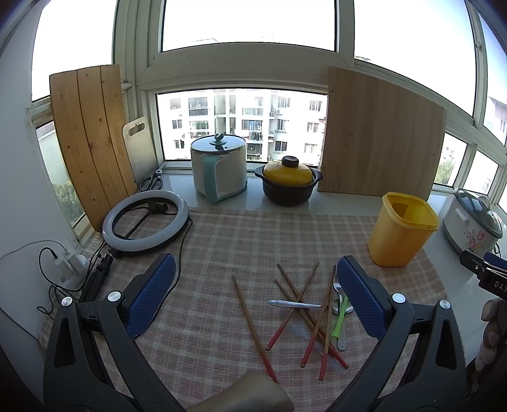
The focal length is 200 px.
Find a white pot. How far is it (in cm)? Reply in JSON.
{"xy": [219, 170], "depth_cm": 50.2}
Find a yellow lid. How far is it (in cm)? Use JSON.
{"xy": [288, 184], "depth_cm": 51.4}
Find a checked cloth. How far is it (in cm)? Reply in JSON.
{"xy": [222, 241], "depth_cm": 43.5}
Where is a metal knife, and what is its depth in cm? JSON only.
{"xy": [295, 304], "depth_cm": 28.9}
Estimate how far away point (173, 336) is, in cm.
24.4
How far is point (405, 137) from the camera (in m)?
0.51
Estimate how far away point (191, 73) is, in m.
0.51
